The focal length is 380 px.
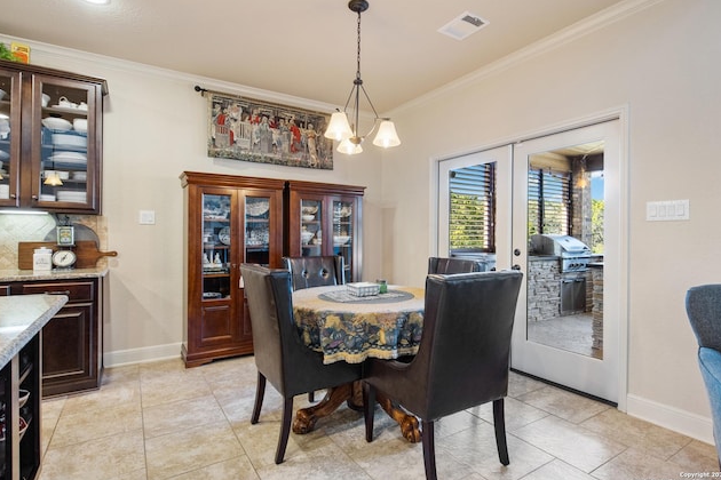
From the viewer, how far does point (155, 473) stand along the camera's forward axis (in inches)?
70.8

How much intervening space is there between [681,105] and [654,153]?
11.3 inches

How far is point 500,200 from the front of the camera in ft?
10.8

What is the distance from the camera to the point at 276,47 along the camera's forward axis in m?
3.04

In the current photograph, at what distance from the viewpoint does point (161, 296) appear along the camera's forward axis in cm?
351

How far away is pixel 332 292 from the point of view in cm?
246

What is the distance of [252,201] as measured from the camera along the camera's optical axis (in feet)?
11.7

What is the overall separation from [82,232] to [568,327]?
401 cm

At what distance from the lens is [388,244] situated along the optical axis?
4.66 m

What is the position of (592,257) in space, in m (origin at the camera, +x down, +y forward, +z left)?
(0.13, 2.70, -1.66)

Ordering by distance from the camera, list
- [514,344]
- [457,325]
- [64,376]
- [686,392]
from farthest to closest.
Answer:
1. [514,344]
2. [64,376]
3. [686,392]
4. [457,325]

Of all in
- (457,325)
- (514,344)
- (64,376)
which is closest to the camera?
(457,325)

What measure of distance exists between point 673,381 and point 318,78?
11.7ft

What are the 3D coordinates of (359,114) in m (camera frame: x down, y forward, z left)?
(-1.53, 4.60, 0.01)

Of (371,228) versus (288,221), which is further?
(371,228)

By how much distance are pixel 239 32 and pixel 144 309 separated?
2512 millimetres

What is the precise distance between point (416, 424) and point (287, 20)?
2756mm

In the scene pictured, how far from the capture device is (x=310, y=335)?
77.4 inches

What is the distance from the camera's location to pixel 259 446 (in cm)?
203

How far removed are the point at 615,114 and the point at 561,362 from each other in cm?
180

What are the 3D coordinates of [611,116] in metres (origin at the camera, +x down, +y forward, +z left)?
(-0.83, 2.51, -1.67)

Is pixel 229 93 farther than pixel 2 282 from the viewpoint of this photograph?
Yes

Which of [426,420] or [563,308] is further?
[563,308]
